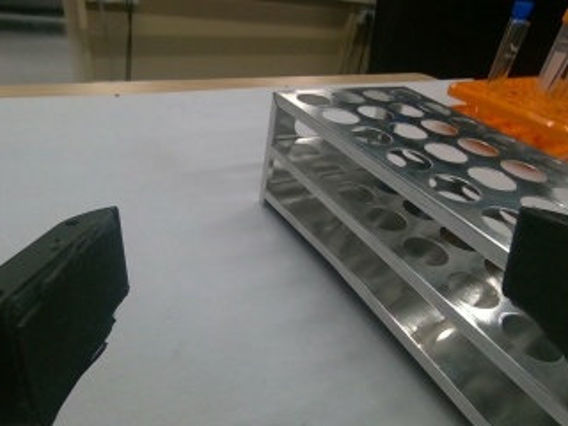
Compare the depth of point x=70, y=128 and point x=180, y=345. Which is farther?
The farther one is point x=70, y=128.
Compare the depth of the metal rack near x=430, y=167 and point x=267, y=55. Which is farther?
The farther one is point x=267, y=55.
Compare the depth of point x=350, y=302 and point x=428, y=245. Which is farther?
The farther one is point x=350, y=302.
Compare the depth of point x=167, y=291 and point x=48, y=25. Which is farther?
The farther one is point x=48, y=25.
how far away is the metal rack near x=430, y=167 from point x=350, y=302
Estimated: 7.6 cm.
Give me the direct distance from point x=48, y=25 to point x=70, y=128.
Estimated: 360.6 cm.
